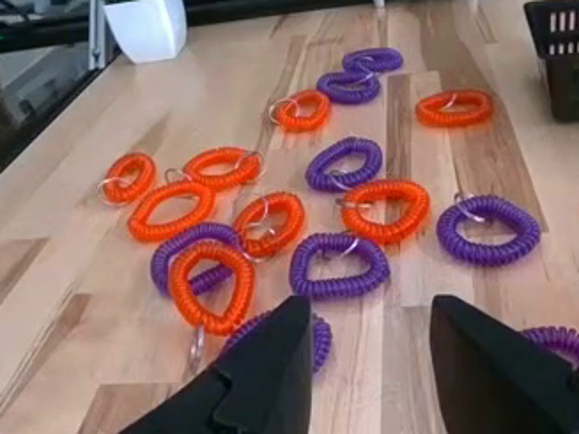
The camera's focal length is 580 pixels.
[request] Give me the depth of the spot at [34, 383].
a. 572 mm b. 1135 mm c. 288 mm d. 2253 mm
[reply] c.
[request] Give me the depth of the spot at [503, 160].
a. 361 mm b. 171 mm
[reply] a.
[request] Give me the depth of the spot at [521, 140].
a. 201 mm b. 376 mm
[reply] b.
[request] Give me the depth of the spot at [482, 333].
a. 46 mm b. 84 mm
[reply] b.
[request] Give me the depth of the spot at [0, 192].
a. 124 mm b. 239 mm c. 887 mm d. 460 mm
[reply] d.
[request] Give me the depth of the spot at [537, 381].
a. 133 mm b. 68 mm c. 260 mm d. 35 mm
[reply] b.
